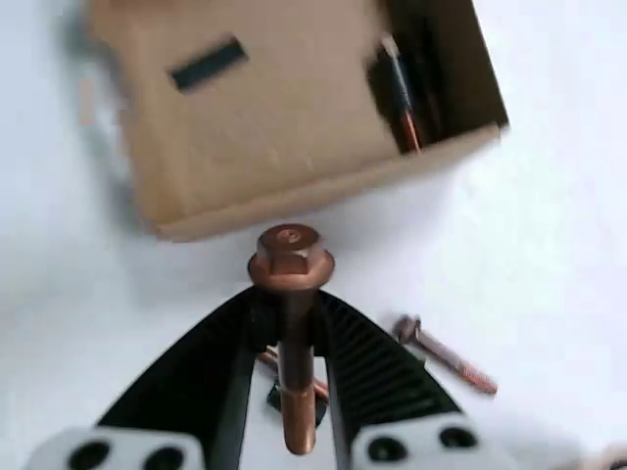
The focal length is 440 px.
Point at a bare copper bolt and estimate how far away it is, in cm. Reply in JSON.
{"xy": [408, 330], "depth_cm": 29.3}
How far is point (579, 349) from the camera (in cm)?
30.2
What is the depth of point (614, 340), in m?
0.304
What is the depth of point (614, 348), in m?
0.304
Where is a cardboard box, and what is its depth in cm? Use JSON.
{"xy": [284, 136], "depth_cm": 31.4}
